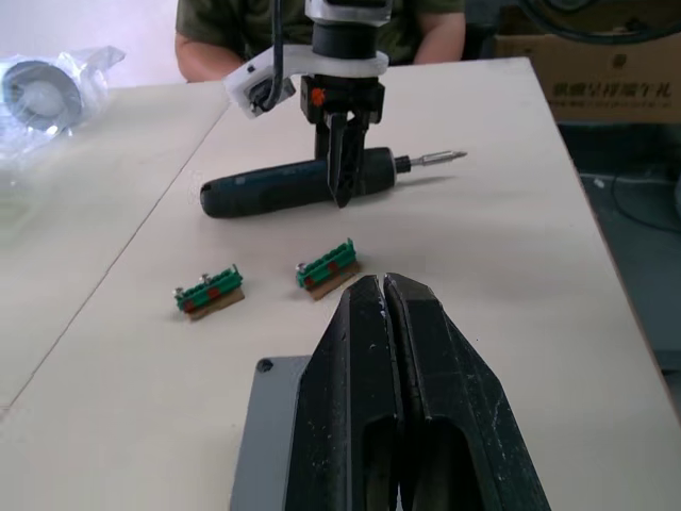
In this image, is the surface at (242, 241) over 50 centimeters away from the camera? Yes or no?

no

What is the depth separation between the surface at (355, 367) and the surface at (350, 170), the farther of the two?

25.7 centimeters

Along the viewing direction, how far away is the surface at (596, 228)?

32.0 centimeters

